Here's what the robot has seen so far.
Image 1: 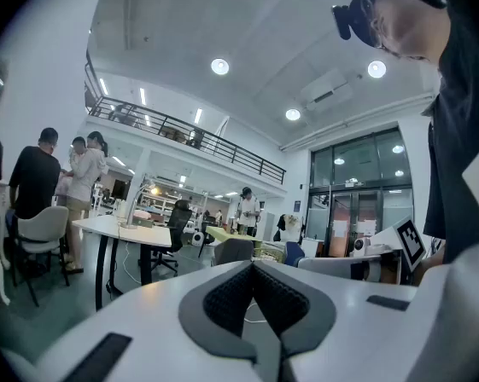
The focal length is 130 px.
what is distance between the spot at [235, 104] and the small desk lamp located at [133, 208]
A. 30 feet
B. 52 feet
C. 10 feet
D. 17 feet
D
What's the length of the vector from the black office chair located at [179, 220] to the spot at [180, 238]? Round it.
1 foot.
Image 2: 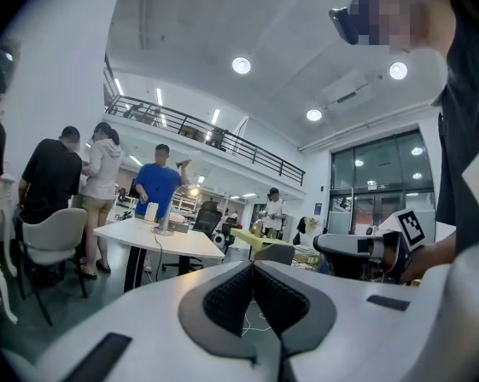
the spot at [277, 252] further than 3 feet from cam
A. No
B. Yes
B
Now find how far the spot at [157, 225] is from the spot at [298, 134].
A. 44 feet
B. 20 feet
B
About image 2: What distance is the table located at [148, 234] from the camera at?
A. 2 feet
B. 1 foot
A
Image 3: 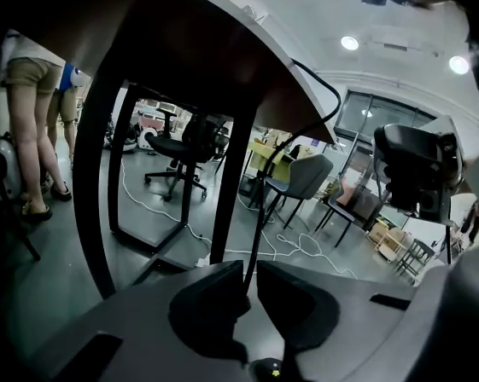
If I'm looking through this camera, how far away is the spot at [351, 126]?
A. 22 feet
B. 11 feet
B
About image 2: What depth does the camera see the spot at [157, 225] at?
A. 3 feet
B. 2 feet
A
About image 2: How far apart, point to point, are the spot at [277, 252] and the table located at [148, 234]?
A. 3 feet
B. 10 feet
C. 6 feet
A
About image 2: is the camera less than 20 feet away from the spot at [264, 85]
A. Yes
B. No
A
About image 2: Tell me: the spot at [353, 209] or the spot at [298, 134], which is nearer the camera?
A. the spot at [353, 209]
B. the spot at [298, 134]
A
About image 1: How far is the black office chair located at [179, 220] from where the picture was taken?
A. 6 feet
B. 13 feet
A
